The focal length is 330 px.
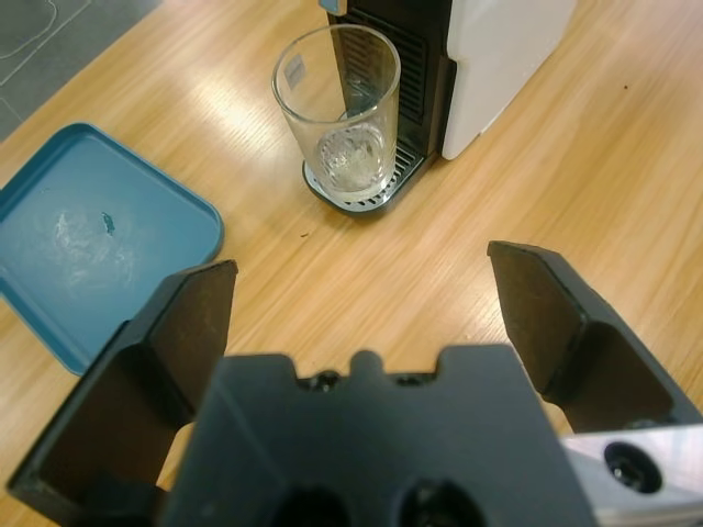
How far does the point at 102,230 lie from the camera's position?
29.8 centimetres

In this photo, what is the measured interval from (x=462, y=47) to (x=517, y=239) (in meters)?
0.142

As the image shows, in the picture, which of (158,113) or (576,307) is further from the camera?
(158,113)

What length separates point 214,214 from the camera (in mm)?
283

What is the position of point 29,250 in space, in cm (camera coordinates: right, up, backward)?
(-31.1, 3.2, -30.0)

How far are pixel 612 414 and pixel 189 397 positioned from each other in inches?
3.90

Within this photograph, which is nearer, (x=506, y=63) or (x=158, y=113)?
(x=506, y=63)

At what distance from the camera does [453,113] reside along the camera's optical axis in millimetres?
225

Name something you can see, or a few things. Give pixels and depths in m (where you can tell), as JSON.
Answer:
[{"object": "glass", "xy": [341, 110]}, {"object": "drip tray", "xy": [374, 202], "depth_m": 0.254}]

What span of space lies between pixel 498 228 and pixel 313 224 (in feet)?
0.497

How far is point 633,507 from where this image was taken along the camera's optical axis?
1.60 inches

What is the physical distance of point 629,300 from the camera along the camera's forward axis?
9.23 inches

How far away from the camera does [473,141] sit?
28.7 centimetres

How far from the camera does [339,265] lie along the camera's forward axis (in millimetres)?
266

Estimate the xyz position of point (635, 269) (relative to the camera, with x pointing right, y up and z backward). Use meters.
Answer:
(0.206, 0.011, -0.240)

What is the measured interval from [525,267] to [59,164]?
1.444 ft

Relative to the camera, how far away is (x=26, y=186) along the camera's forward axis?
1.057 feet

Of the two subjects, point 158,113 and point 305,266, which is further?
point 158,113
